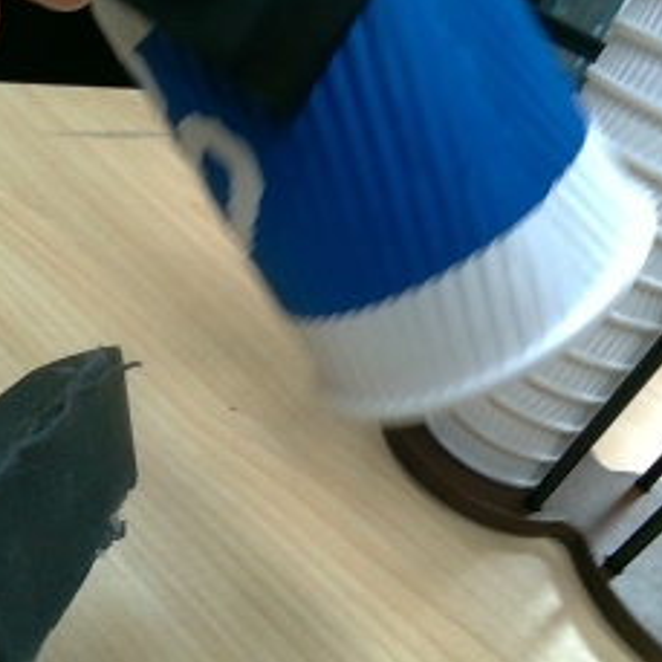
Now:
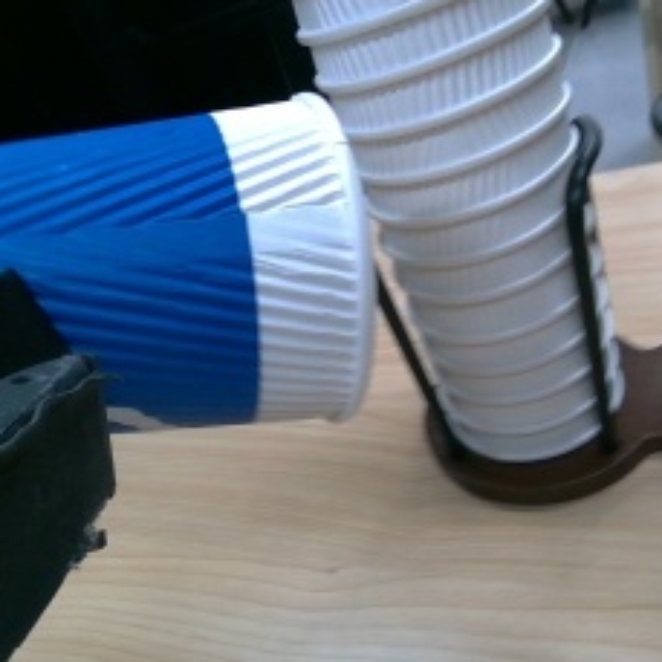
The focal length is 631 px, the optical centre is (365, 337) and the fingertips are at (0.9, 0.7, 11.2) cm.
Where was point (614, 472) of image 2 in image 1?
[520, 525]
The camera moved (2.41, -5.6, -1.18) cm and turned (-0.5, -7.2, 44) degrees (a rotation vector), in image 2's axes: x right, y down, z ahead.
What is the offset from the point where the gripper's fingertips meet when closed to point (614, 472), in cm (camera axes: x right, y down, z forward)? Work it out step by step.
In image 1: (520, 525)
Lens distortion: small
Corrected for the turn = (520, 525) rotated by (0.5, 7.2, -44) degrees = (691, 331)
Shift in y = 331 − 472 = -141 px
Pixels from centre = 331 − 337 = -6 px
Depth = (focal length × move down − pixels from centre × move ahead) ÷ shift = (631 × (-5.6) − (-6) × (-1.18)) ÷ (-141) = (-3533.6 − 7.08) ÷ (-141) = -3540.68 ÷ (-141) = 25.1 cm
Right of the camera = (x − centre x) × depth ÷ focal length = (614 − 365) × 25.1 ÷ 631 = 9.9 cm
Down from the camera = (y − centre y) × depth ÷ focal length = (472 − 337) × 25.1 ÷ 631 = 5.4 cm
From the fingertips = (right, down, depth) − fingertips = (9.9, 5.4, 25.1) − (0.9, 0.7, 11.2) = (9.0, 4.7, 13.9) cm
Would closing now pinch that exact spot? no
